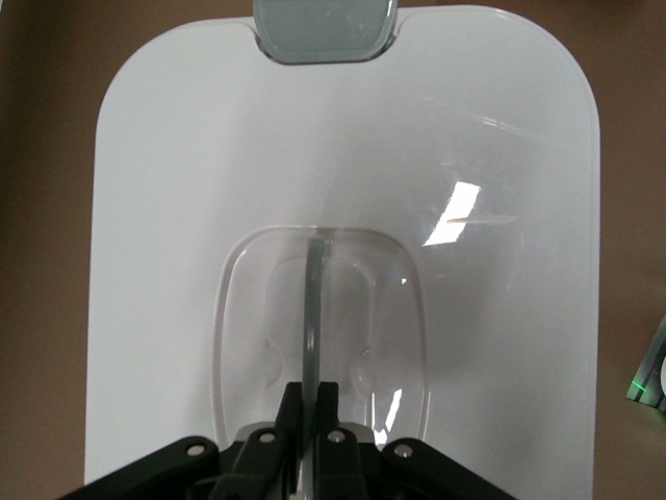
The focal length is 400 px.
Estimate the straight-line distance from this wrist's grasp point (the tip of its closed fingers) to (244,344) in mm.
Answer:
46

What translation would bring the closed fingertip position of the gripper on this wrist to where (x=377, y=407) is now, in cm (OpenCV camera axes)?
(2.9, 0.6, 1.5)

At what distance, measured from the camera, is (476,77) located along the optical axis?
0.175m

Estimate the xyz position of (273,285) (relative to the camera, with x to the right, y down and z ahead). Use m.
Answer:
(-0.029, 0.015, 0.188)

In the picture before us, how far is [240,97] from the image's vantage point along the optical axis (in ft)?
0.614

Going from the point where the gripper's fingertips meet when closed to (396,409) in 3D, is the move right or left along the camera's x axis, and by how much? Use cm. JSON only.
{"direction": "right", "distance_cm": 3.7}

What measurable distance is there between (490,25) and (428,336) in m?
0.139

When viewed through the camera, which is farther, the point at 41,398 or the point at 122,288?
the point at 41,398

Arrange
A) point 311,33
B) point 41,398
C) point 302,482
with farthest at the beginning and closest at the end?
1. point 41,398
2. point 311,33
3. point 302,482

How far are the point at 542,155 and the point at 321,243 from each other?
0.103m

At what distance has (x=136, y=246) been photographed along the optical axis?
0.616 feet

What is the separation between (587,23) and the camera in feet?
1.441

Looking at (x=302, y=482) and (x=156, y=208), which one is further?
(x=156, y=208)

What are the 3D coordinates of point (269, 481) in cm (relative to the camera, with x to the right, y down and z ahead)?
(-1.6, 5.2, 9.2)

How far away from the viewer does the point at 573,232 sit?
171 millimetres

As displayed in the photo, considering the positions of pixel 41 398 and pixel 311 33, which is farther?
pixel 41 398

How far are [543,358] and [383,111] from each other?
12.9cm

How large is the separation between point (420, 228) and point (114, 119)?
5.92 inches

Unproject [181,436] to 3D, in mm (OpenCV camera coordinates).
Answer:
(-70, 83, 182)

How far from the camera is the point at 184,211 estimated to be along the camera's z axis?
7.46 inches

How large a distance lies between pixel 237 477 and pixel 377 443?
10.1cm

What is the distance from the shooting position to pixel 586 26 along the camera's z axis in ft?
1.443

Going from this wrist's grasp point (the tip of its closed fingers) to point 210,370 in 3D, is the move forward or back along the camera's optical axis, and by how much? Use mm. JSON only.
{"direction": "forward", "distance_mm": 25}

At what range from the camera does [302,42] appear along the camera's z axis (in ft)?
0.577

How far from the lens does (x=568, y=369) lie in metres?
0.171

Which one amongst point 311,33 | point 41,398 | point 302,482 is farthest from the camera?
point 41,398

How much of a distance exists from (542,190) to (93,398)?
0.223m
